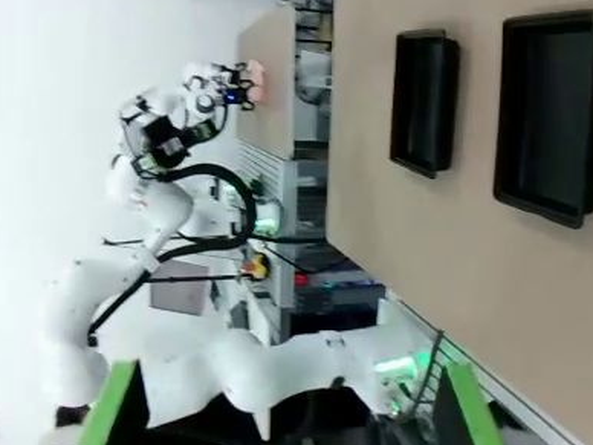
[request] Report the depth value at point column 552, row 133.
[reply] 50cm.
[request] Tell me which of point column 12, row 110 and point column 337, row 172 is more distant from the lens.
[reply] Point column 12, row 110.
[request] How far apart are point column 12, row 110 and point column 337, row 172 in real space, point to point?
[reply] 273cm.
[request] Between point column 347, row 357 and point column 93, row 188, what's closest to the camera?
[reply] Point column 347, row 357.
